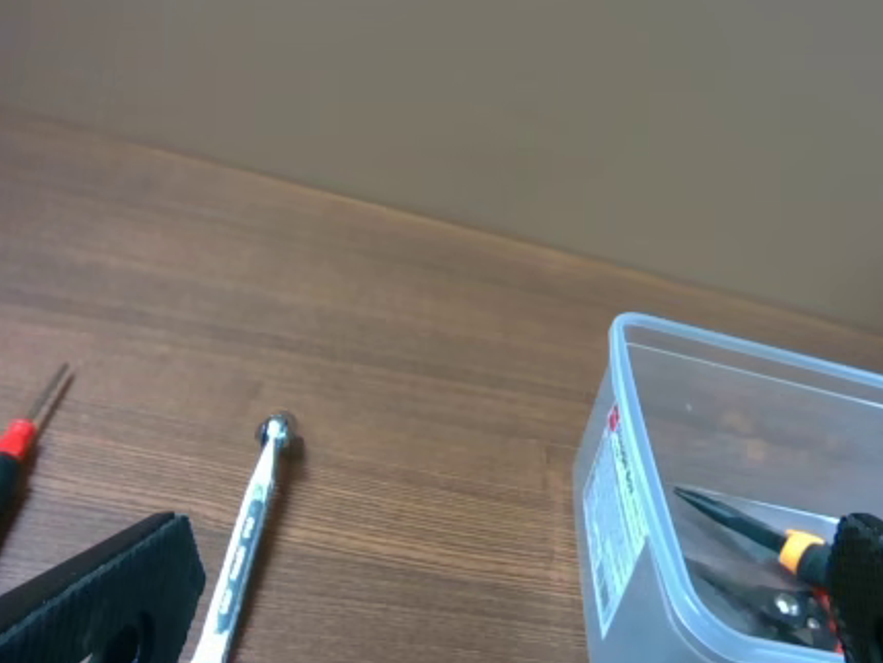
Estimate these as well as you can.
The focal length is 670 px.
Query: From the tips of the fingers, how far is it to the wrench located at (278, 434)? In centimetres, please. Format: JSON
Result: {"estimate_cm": 25.2}
